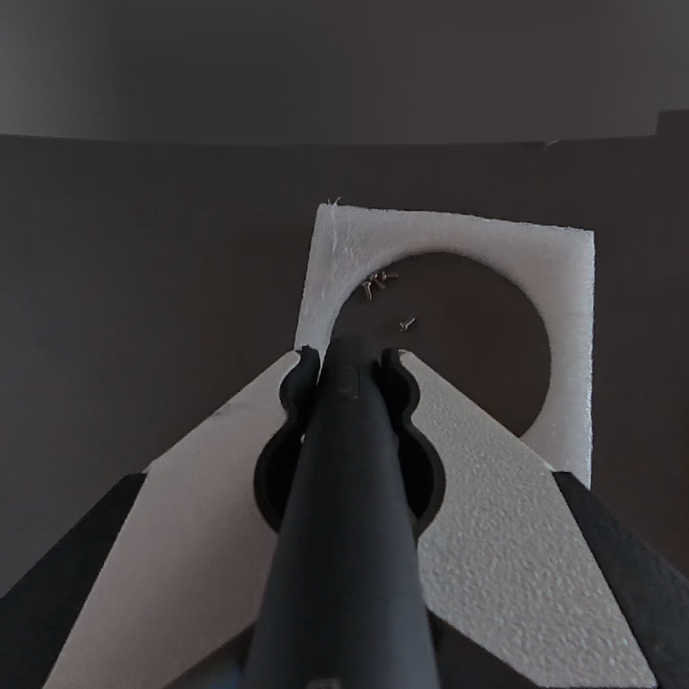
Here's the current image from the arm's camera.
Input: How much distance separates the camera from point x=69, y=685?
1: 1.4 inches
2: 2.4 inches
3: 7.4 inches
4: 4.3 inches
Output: 2
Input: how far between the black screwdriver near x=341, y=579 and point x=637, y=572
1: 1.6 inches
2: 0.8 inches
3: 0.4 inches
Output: 1
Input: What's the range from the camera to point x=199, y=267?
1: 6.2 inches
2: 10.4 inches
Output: 2
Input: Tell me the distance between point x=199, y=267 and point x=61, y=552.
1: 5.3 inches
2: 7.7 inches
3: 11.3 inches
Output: 2
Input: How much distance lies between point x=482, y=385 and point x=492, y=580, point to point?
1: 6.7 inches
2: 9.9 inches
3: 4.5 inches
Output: 1
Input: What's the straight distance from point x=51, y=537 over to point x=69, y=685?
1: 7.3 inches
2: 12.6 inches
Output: 1
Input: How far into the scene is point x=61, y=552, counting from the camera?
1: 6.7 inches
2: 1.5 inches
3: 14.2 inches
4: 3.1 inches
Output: 4
